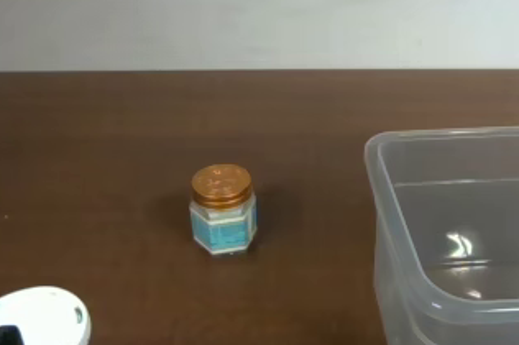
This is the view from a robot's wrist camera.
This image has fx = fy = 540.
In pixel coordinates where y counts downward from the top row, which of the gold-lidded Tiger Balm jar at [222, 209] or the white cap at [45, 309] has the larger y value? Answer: the white cap
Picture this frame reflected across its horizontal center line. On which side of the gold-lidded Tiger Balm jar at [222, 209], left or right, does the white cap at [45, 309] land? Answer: left
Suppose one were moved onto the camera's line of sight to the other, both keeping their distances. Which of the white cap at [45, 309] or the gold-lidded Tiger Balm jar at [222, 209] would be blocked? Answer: the gold-lidded Tiger Balm jar
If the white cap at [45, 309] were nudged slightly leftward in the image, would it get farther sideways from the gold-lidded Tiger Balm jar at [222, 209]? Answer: yes
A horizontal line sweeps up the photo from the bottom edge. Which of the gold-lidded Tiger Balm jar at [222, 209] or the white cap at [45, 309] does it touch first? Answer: the white cap
